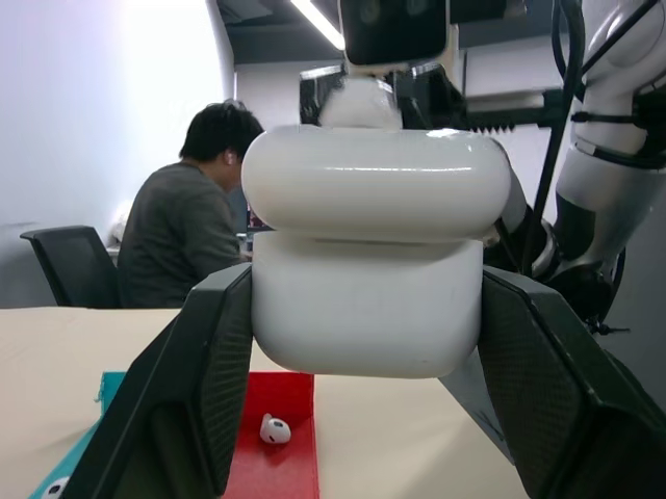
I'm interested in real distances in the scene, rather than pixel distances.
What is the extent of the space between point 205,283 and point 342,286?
2.8 centimetres

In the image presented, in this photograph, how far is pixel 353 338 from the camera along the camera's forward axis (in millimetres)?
85

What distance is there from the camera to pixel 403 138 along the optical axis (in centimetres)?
8.0

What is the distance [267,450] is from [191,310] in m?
0.24

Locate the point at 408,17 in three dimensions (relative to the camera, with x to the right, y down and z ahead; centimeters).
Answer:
(3.0, -8.9, 15.6)

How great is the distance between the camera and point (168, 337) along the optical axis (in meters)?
0.07

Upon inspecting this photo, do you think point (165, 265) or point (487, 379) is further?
point (165, 265)

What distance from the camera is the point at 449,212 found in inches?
3.02

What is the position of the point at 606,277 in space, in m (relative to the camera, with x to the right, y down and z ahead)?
(0.226, 0.022, 0.333)

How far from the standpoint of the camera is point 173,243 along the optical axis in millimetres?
965

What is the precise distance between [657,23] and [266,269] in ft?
0.98

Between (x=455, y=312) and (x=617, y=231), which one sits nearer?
(x=455, y=312)

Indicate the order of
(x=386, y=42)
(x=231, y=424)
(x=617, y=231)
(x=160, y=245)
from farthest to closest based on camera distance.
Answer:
(x=160, y=245) → (x=617, y=231) → (x=386, y=42) → (x=231, y=424)

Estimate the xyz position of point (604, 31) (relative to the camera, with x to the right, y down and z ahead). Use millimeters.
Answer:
(179, -144, 265)

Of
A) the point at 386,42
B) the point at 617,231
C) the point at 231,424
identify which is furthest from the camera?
the point at 617,231

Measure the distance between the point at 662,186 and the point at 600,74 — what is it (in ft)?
0.31

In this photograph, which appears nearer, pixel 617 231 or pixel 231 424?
pixel 231 424

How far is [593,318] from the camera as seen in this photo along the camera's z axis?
344 millimetres

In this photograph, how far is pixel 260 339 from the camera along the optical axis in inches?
3.57

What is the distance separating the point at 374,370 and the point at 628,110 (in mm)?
292

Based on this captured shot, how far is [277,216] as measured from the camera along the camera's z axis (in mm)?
81

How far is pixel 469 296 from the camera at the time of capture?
87 millimetres

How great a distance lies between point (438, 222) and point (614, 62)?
10.97 inches
